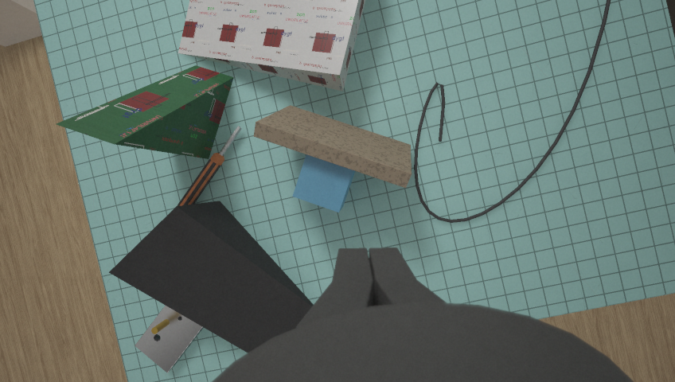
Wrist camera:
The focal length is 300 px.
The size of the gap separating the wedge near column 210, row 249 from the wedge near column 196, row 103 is 4.9cm.
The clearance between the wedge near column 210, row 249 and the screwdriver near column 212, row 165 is 1.3cm.
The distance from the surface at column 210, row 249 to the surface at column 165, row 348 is 15.5cm.
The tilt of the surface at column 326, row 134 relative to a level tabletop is 65°.
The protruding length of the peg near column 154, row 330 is 2.0cm.
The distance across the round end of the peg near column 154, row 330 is 0.7cm.
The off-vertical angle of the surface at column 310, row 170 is 90°.
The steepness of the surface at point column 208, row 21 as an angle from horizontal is 14°.
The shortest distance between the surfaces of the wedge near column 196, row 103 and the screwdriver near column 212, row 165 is 0.4cm.
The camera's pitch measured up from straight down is 5°.
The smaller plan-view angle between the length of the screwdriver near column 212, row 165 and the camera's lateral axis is 53°.
